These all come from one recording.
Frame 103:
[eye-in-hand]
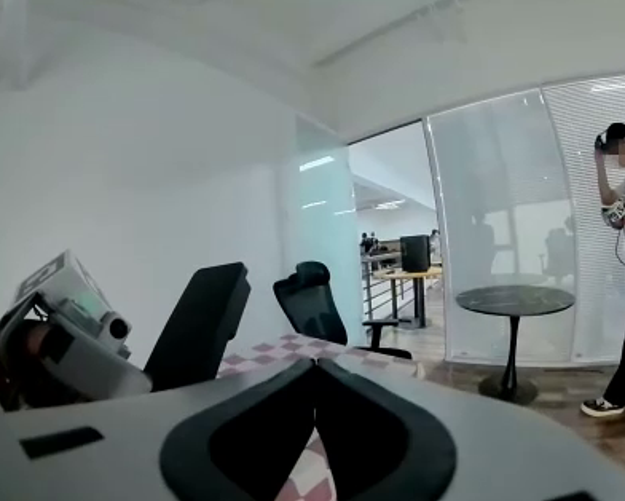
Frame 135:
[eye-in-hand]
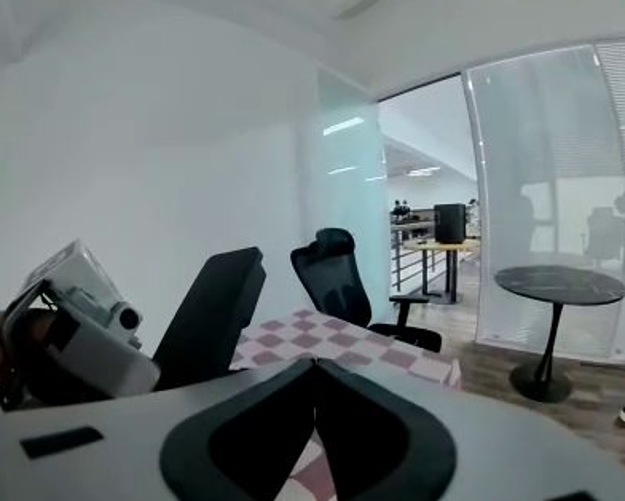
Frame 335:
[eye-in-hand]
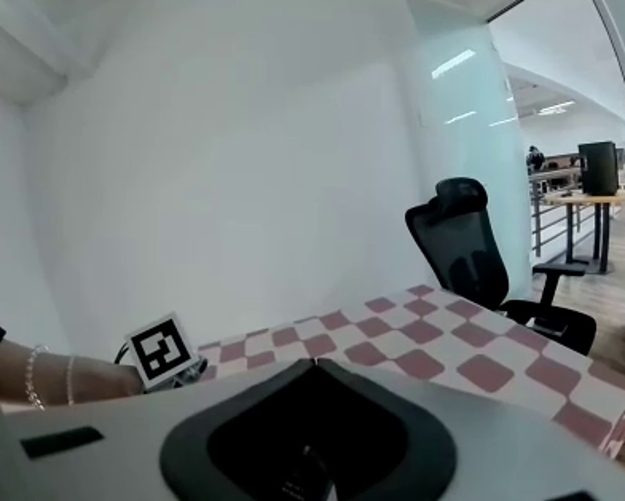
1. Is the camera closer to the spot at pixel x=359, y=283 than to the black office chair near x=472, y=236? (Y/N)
N
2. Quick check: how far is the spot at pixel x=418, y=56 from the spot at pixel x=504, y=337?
roughly 5.3 ft
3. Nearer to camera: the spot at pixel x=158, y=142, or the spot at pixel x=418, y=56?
It looks like the spot at pixel x=158, y=142 is nearer.
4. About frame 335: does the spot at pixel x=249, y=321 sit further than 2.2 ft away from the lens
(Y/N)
Y
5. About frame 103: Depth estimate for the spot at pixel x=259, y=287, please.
Around 5.5 ft.
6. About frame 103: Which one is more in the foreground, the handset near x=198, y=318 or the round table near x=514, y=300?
The handset sits closer.
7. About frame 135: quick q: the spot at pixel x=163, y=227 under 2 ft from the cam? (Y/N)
N
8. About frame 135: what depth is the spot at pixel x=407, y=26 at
Close to 5.4 ft.
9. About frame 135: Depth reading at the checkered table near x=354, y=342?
It's 2.3 ft away.
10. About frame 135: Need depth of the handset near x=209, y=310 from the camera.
It's about 0.4 ft away.
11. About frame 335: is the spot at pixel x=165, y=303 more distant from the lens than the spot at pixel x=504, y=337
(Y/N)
Y
